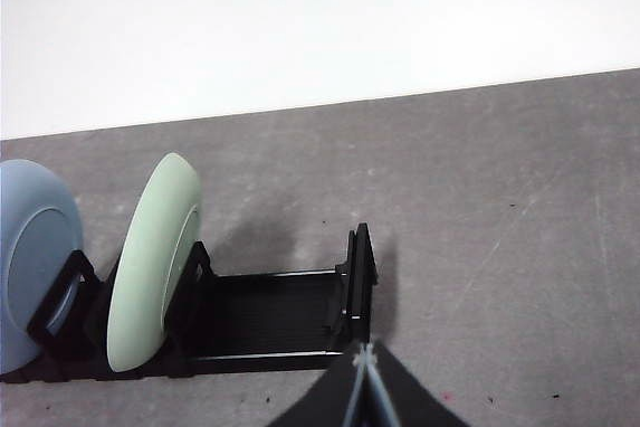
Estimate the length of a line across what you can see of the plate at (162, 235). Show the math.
Physical size ≈ 17.7 cm
Opposite edges: (118, 371), (186, 161)
Apparent size = sqrt((186 - 118)^2 + (371 - 161)^2) = 221 px
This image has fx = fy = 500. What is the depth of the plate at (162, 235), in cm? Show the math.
Depth = focal length * physical size / apparent size = 500 * 17.7 / 221 = 40.0 cm
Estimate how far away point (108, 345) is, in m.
0.375
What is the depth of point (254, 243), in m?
0.608
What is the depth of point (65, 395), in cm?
48.7
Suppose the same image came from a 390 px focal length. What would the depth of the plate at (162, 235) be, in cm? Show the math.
Depth = focal length * physical size / apparent size = 390 * 17.7 / 221 = 31.2 cm
